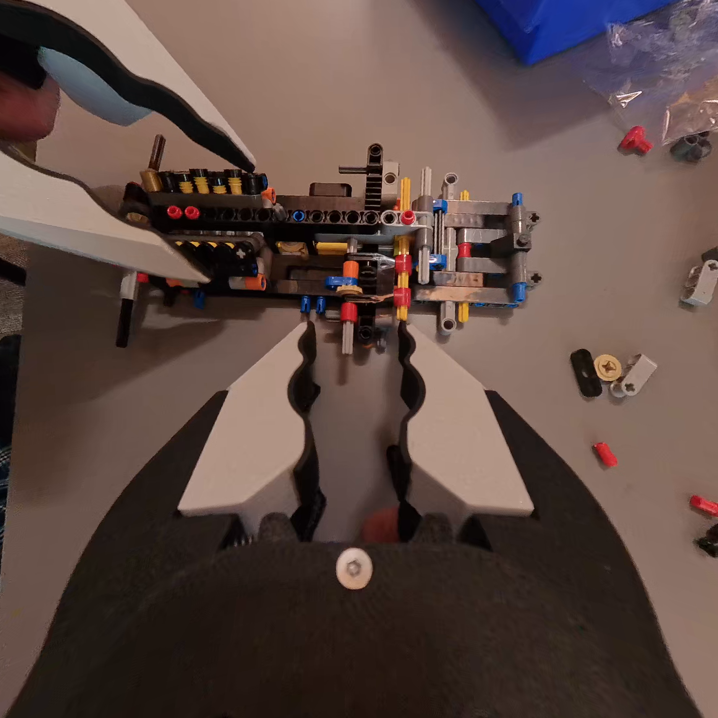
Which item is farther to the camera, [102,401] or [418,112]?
[418,112]

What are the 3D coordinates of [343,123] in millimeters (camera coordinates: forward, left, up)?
(187, 10, 144)

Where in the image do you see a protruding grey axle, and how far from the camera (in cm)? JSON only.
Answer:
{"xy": [346, 334], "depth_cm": 14.1}

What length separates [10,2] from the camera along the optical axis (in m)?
0.087

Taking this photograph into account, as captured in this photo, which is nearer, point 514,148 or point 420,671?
point 420,671

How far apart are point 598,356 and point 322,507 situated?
150 mm

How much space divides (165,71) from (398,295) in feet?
0.394

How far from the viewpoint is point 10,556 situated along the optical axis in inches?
5.55

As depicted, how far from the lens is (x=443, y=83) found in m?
0.191

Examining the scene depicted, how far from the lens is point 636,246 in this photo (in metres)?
0.165

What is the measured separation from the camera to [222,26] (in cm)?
20.6

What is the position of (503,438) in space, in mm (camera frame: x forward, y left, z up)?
(78, -36, -20)

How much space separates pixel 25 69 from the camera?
0.117m

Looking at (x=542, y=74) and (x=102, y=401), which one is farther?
(x=542, y=74)

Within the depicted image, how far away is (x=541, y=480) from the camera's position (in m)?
0.068

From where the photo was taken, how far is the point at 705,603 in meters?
0.130

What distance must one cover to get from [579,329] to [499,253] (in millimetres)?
56

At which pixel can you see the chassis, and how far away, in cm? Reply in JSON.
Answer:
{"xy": [348, 235], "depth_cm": 14.5}

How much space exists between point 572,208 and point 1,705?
0.353m
